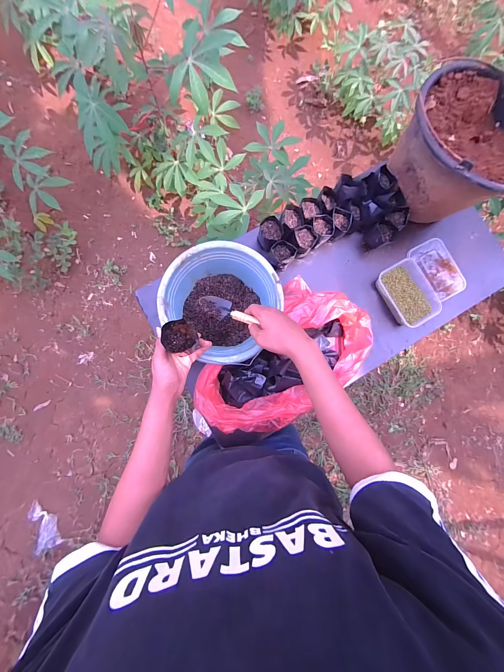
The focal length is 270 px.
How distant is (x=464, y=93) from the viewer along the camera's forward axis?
2.087 feet

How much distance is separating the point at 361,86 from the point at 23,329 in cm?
202.7

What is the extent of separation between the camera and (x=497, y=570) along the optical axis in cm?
144.4

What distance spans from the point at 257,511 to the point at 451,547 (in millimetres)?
197

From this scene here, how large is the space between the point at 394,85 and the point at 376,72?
0.150m

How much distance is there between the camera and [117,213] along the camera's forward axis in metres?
1.430

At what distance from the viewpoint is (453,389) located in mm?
1524

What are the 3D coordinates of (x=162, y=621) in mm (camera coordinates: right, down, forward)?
(-68, 217, 208)

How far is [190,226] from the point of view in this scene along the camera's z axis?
142.6 cm

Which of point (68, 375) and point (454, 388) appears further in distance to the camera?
point (454, 388)

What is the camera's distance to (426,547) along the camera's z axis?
25.4cm

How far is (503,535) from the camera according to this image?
4.834ft

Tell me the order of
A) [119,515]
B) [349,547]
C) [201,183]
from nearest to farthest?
[349,547], [119,515], [201,183]

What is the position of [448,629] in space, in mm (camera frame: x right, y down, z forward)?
(129, 193, 180)

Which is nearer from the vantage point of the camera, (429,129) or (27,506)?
(429,129)

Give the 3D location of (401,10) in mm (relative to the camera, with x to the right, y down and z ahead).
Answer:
(936, -2041, 1713)

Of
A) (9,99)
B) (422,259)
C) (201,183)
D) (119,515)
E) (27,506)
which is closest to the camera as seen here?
(119,515)

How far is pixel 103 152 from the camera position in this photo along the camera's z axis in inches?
39.77

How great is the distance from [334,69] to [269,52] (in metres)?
0.462

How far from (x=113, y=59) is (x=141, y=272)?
810mm

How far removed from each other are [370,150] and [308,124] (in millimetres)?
390

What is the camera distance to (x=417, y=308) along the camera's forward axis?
0.745 metres

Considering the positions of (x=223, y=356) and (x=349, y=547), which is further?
(x=223, y=356)
